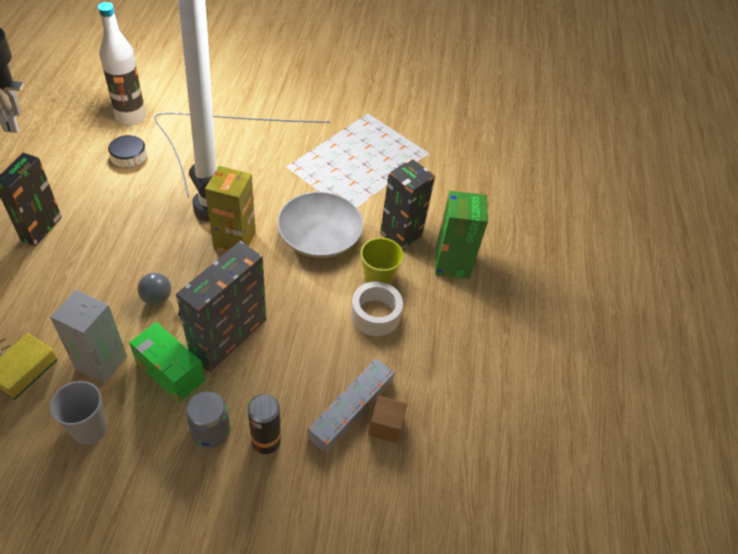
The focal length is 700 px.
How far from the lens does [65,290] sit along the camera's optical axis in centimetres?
144.0

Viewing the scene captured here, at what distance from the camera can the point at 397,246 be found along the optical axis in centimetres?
148.4

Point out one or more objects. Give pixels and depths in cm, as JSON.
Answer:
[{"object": "ball", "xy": [154, 288], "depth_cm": 138.8}, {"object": "box", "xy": [350, 405], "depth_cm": 129.2}]

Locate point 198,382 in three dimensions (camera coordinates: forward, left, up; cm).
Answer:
(132.3, 32.0, -19.8)

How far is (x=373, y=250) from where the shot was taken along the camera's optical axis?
1.507 m

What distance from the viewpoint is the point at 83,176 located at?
1.638m

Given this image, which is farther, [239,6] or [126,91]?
[239,6]

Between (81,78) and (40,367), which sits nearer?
(40,367)

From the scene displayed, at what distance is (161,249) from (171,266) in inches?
2.05

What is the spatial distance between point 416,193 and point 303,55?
29.99 inches

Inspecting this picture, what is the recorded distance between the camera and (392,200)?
4.918 feet

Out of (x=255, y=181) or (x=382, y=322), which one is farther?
(x=255, y=181)

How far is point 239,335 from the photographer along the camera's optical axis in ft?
4.496

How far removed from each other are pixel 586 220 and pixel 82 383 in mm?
1163

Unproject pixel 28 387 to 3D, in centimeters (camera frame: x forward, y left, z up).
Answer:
(129.9, 62.9, -20.3)

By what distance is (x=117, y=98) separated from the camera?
5.558ft

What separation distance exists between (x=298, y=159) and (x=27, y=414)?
0.835 m

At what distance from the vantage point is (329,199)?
1.613 meters
